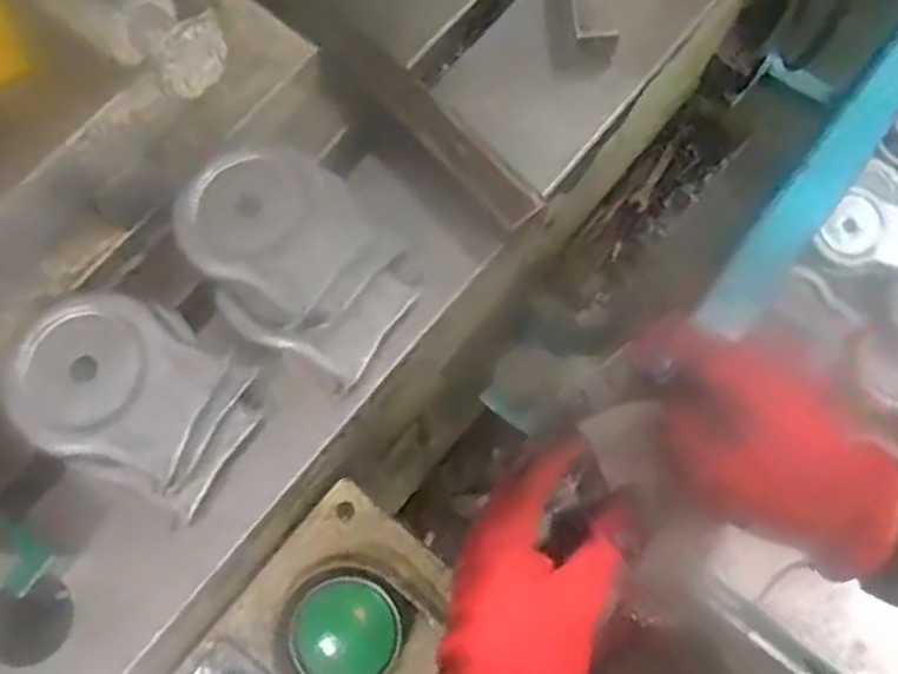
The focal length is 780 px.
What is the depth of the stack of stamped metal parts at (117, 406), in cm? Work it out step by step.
Edge pixels: (22, 336), (241, 445)
True size ≈ 14.9 cm
Size in the image = √((241 - 22)² + (445 - 336)²) = 245 px
Distance = focal length · true size / size in the image = 780 · 14.9 / 245 = 47.4 cm
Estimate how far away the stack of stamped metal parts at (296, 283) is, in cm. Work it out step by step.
Edge pixels: (195, 175), (375, 354)
True size ≈ 16.4 cm
Size in the image = √((375 - 195)² + (354 - 175)²) = 254 px
Distance = focal length · true size / size in the image = 780 · 16.4 / 254 = 50.4 cm
